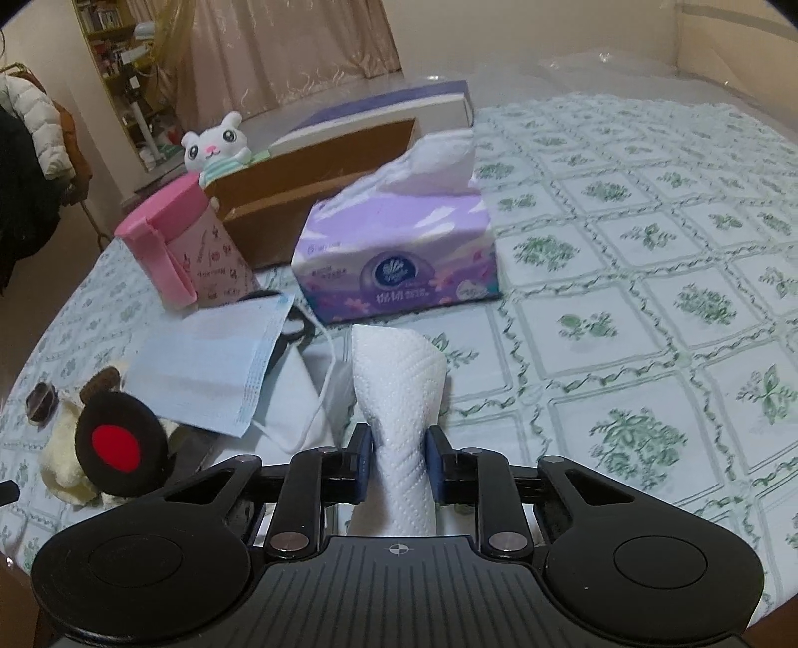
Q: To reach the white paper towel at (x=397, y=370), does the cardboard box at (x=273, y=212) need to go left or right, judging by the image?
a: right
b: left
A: a
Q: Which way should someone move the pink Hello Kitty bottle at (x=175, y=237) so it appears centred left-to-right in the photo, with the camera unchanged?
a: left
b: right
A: b
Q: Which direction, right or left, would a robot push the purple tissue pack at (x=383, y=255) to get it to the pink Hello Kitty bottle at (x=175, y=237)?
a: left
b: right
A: a
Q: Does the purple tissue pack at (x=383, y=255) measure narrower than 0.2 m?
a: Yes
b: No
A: a
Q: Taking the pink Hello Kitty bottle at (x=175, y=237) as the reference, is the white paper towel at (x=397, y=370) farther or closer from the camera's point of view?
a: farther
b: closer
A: b
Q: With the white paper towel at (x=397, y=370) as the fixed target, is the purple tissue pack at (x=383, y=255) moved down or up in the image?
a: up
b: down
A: b
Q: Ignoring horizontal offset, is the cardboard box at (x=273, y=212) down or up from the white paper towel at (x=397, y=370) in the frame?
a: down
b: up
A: b
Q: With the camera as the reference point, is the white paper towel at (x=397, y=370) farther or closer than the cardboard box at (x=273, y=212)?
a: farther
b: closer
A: b
